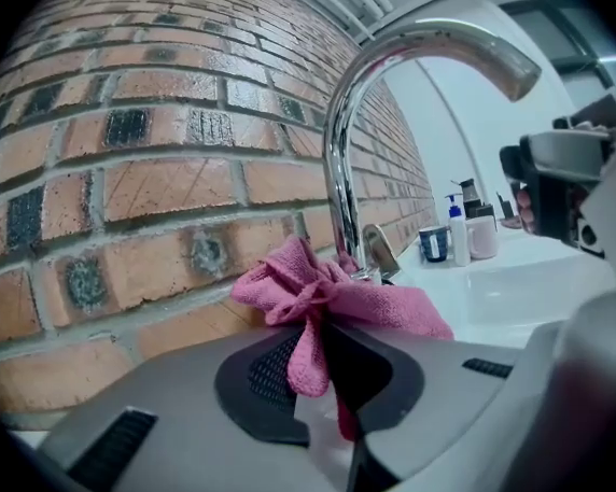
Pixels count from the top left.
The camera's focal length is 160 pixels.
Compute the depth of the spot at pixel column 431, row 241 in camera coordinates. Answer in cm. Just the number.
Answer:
35
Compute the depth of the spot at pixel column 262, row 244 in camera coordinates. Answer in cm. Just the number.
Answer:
15
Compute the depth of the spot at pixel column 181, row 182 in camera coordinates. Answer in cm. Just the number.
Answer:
11
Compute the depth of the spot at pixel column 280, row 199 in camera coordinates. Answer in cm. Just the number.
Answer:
17
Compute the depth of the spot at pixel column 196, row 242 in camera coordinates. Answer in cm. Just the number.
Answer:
11
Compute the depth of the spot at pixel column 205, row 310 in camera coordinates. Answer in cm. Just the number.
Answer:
11
